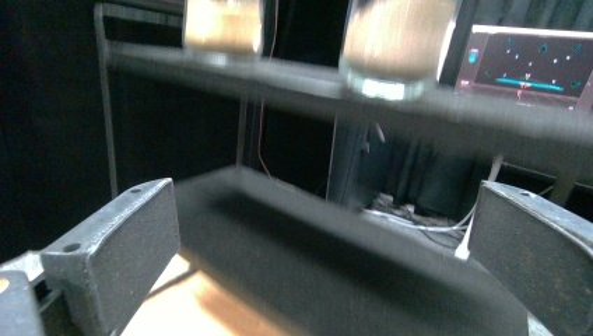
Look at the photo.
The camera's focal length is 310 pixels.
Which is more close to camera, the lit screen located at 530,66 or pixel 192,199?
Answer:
pixel 192,199
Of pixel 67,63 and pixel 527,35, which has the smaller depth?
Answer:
pixel 67,63
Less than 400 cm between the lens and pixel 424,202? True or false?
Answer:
True
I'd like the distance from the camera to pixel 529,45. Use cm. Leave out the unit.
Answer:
155
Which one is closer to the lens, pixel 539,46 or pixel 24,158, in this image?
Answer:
pixel 24,158
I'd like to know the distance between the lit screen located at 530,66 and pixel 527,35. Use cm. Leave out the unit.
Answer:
16
